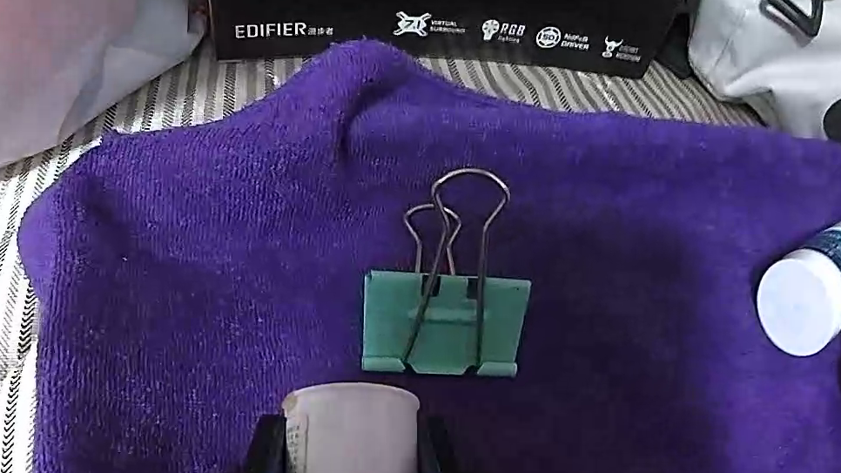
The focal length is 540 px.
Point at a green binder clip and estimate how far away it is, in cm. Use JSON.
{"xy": [433, 321], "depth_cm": 13.1}
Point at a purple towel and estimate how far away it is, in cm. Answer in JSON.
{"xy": [195, 266], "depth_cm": 13.6}
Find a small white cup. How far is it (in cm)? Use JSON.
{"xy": [350, 435], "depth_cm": 10.1}
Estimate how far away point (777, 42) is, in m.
0.175
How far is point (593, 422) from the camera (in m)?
0.135
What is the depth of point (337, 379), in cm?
13.6
